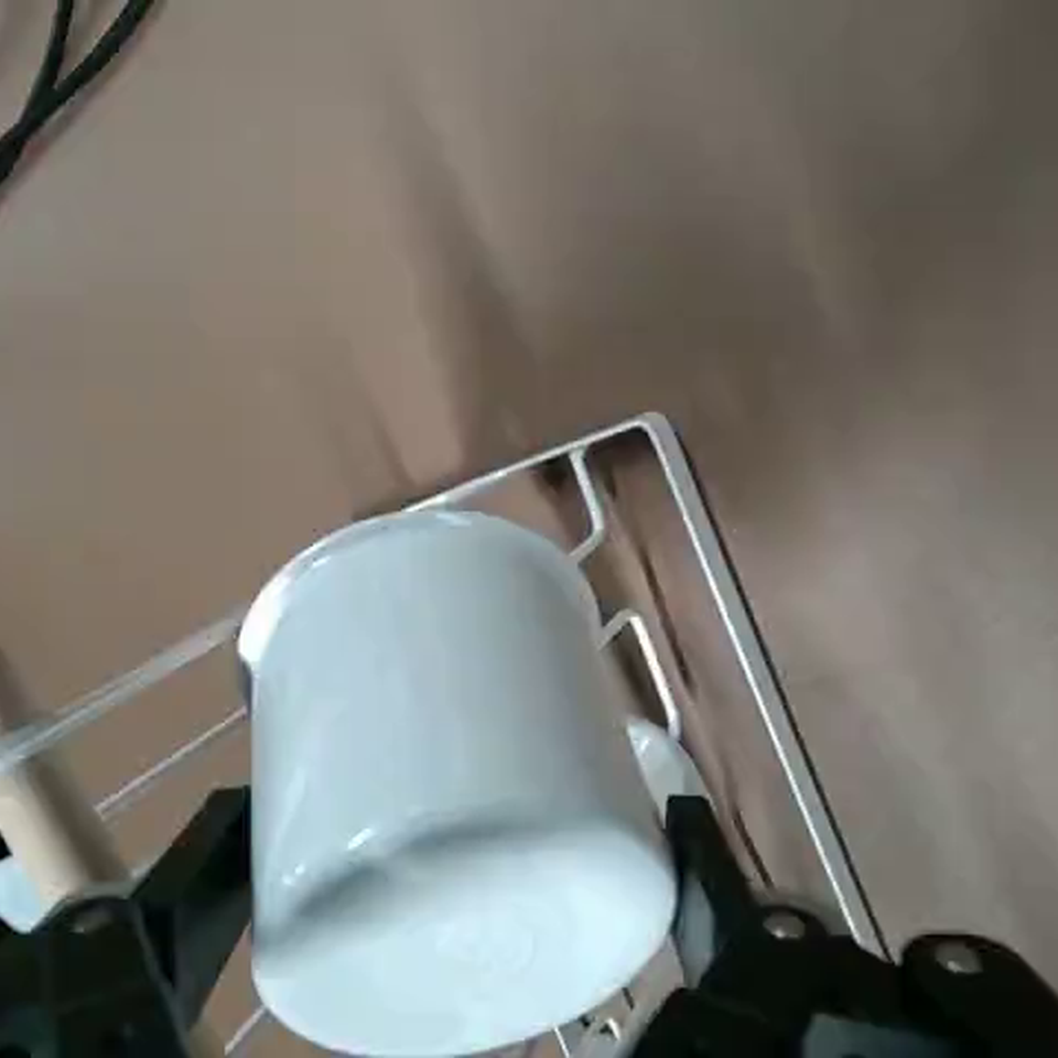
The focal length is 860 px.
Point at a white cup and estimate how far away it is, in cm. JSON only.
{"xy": [448, 792], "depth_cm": 11.5}
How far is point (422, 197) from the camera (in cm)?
26.3
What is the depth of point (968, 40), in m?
0.189
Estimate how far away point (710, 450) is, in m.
0.246
